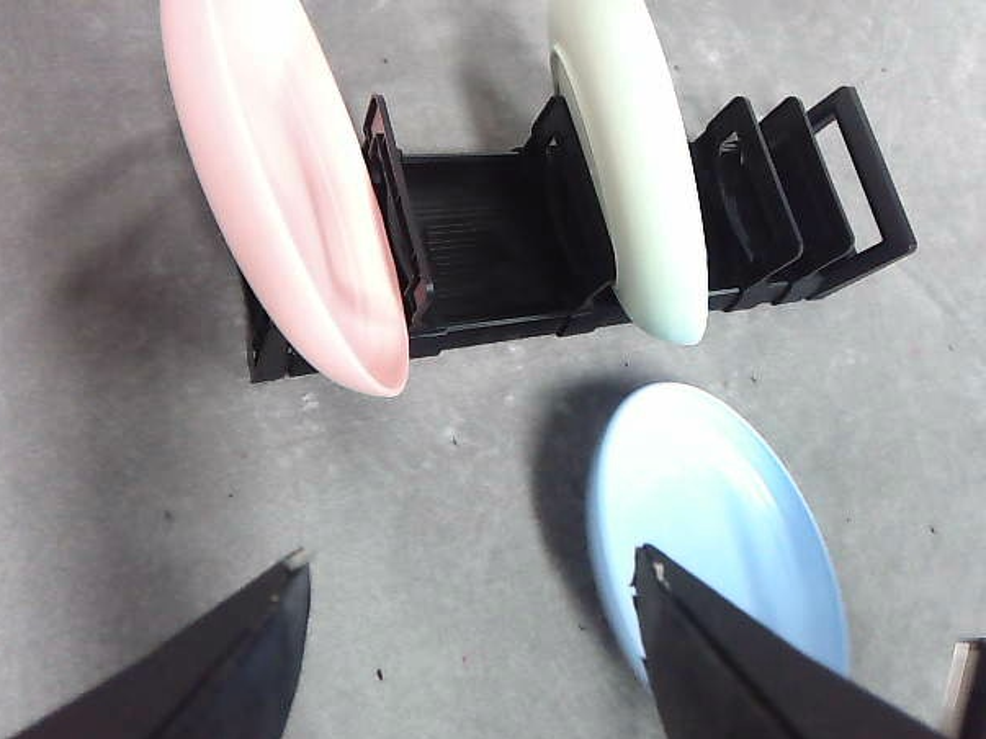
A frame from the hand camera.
Question: What distance along the pointing axis separates the jaws from the blue plate @ (700, 509)? A rough figure will do.
Answer: 287 mm

Question: Follow the gripper's pointing line: does it get within 35 mm of the pale green plate @ (635, 162)?
Answer: No

Question: How much do I need to move up or down, in my own frame, to center the gripper on the green plate stand free @ (790, 182)? A rough figure will do.
Answer: Up by 31 mm

Question: my fingertips and the rack @ (479, 247), less than 140 mm apart?
Answer: No

Question: If the end effector travels 400 mm straight along where it's pointed, does it stop short of the pale green plate @ (635, 162)?
Answer: No

Question: side-to-side offset of the green plate stand free @ (790, 182) from fingertips
A rough figure will do.
Answer: Right by 199 mm

Question: In this picture, the blue plate @ (700, 509) is left of the gripper or right?
Answer: Right

Question: How far does the arm still need to advance before the fingertips are even with the green plate stand free @ (790, 182)? A rough figure will do.
Answer: 385 mm

